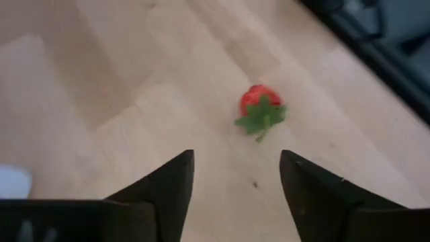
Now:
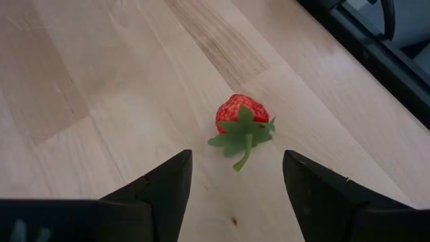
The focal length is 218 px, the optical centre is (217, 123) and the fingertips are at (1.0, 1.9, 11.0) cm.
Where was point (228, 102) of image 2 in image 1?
[249, 91]
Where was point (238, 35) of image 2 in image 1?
[255, 37]
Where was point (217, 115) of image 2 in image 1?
[240, 101]
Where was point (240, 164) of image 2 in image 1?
[259, 139]
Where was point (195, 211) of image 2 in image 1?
[222, 177]
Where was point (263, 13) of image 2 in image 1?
[275, 17]
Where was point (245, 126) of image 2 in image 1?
[264, 110]
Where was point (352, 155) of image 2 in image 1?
[351, 136]
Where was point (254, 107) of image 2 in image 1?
[271, 94]
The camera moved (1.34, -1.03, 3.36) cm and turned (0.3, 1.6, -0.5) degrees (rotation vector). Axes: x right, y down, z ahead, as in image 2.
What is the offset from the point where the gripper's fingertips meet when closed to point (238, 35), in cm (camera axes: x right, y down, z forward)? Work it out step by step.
Match in image 1: (255, 37)
Lens distortion: small
Corrected for the turn = (255, 37) rotated by (-0.3, -1.6, 0.5) degrees = (249, 39)
Parallax in x = 249 − 238 = 11 px
Pixels from centre = 249 − 217 = 32 px
Depth = (focal length × move right − pixels from centre × move ahead) ÷ parallax = (218 × 1.34 − 32 × 3.36) ÷ 11 = (292.12 − 107.52) ÷ 11 = 184.6 ÷ 11 = 16.8 cm
Right of the camera = (x − centre x) × depth ÷ focal length = (238 − 217) × 16.8 ÷ 218 = 1.6 cm
Down from the camera = (y − centre y) × depth ÷ focal length = (35 − 123) × 16.8 ÷ 218 = -6.8 cm
From the fingertips = (right, down, depth) − fingertips = (1.6, -6.8, 16.8) − (1.0, 1.9, 11.0) = (0.6, -8.7, 5.8) cm
If I closed now, would that point be between the fingertips? no
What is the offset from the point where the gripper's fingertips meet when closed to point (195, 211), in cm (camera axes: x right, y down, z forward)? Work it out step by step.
Match in image 1: (222, 177)
Lens distortion: small
Corrected for the turn = (222, 177) rotated by (-0.3, -1.6, 0.5) degrees = (215, 178)
Parallax in y = 178 − 211 = -33 px
Pixels from centre = 178 − 123 = 55 px
Depth = (focal length × move down − pixels from centre × move ahead) ÷ parallax = (218 × (-1.03) − 55 × 3.36) ÷ (-33) = (-224.54 − 184.8) ÷ (-33) = -409.34 ÷ (-33) = 12.4 cm
Right of the camera = (x − centre x) × depth ÷ focal length = (195 − 217) × 12.4 ÷ 218 = -1.3 cm
Down from the camera = (y − centre y) × depth ÷ focal length = (211 − 123) × 12.4 ÷ 218 = 5.0 cm
From the fingertips = (right, down, depth) − fingertips = (-1.3, 5.0, 12.4) − (1.0, 1.9, 11.0) = (-2.3, 3.1, 1.4) cm
If I closed now, would that point be between the fingertips? no
